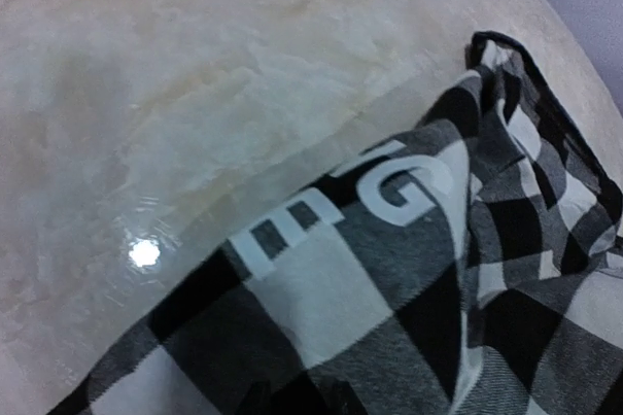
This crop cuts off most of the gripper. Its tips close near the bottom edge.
> Right or left: which way to slide the gripper toward the cloth at x=448, y=275?
A) left
B) right
B
> What depth would a depth sensor at the camera report for the cloth at x=448, y=275?
A) 11.2 centimeters
B) 18.5 centimeters
C) 6.8 centimeters
D) 30.6 centimeters
A
